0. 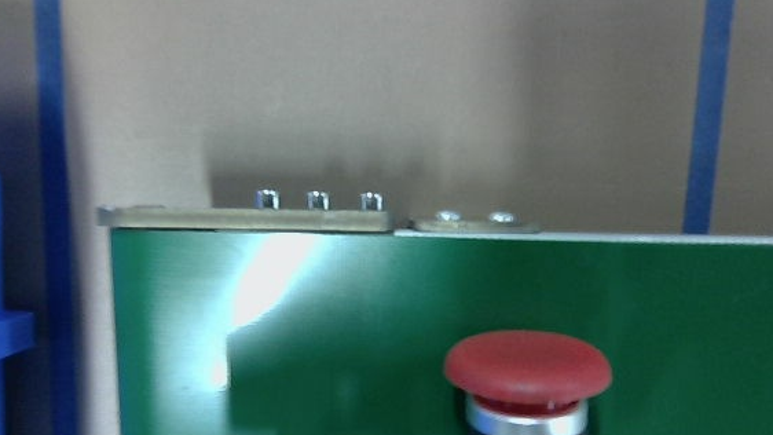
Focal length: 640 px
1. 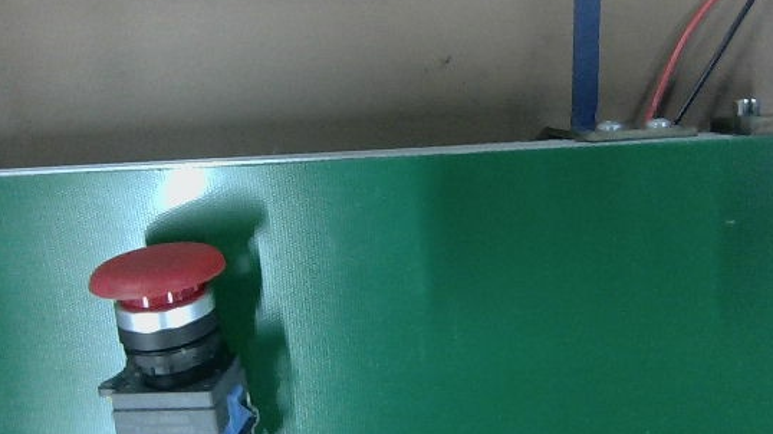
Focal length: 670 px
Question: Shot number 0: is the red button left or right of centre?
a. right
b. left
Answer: a

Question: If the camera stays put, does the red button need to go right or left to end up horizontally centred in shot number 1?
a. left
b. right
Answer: b

